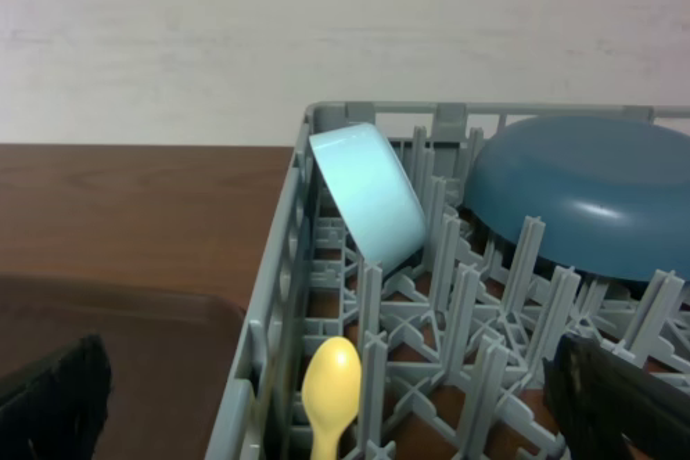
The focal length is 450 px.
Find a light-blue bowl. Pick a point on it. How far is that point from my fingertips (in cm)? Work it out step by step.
Where the fingertips would meet: pixel (321, 373), depth ≈ 9.5 cm
Light-blue bowl: pixel (359, 164), depth ≈ 29.2 cm
Ahead = object depth − fingertip depth = 29.2 − 9.5 = 19.7 cm
Right of the fingertips ≈ 2.4 cm
Down from the fingertips ≈ -6.4 cm
Distance = √(ahead² + right² + down²) = √(19.7² + 2.4² + (-6.4)²) = 20.9 cm
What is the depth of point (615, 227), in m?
0.28
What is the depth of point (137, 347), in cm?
31.3
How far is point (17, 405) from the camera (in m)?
0.07
